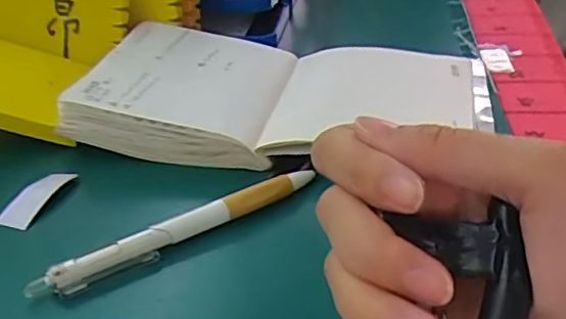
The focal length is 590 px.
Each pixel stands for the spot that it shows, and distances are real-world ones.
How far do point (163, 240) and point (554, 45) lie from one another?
0.316 meters

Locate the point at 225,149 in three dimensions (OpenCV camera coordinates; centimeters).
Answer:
(-3.2, -0.5, 32.8)

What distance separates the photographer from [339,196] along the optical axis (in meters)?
0.185

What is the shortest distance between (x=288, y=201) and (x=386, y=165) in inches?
5.24

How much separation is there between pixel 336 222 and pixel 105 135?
0.203 m

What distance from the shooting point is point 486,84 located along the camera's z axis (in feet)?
1.234

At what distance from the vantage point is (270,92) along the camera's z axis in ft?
1.253

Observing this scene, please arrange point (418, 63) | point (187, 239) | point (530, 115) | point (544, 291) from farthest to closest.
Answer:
point (418, 63)
point (530, 115)
point (187, 239)
point (544, 291)

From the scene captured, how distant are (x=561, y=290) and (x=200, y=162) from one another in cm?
21.5

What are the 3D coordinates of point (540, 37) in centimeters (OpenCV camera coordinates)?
(19.2, -9.1, 44.1)

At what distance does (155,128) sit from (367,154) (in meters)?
0.178

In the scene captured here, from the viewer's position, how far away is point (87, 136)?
0.345 meters

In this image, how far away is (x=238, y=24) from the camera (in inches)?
19.78

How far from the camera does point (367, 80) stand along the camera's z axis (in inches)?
15.55

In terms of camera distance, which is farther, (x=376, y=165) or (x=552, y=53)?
(x=552, y=53)

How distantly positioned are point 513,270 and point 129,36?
323mm

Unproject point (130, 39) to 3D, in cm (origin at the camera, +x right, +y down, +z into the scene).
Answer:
(-10.7, -8.4, 41.4)

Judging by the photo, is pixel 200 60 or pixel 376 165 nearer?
pixel 376 165

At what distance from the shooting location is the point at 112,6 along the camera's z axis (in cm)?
41.7

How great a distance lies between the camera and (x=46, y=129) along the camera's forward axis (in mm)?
352

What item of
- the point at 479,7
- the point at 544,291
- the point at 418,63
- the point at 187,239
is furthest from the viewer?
the point at 479,7

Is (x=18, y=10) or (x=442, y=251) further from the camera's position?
(x=18, y=10)

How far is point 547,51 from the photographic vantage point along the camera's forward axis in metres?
0.418
